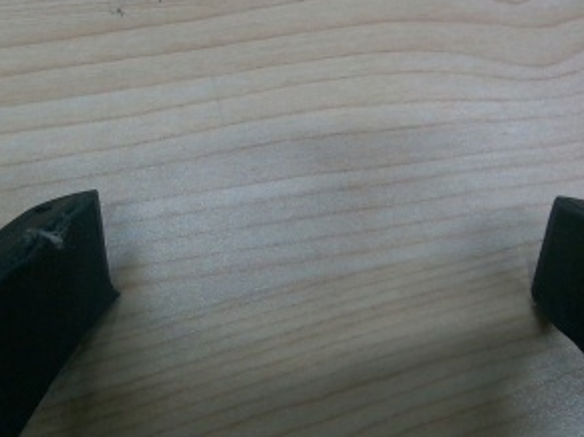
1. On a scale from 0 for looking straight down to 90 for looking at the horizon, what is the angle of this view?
approx. 21 degrees
